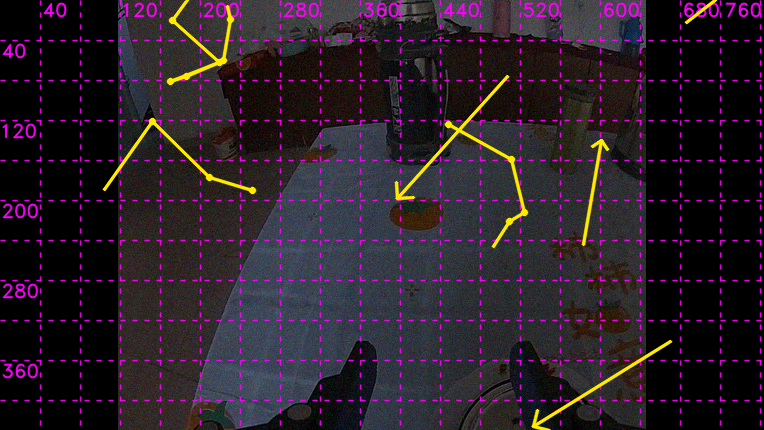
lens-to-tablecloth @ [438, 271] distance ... 44.3 cm
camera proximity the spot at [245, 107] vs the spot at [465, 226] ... The spot at [465, 226]
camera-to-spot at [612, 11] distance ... 172.2 cm
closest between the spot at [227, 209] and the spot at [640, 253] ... The spot at [640, 253]
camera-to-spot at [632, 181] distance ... 54.8 cm
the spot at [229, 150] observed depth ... 284.0 cm
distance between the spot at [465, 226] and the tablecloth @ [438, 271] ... 10.0 cm
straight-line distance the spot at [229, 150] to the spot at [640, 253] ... 314.8 cm
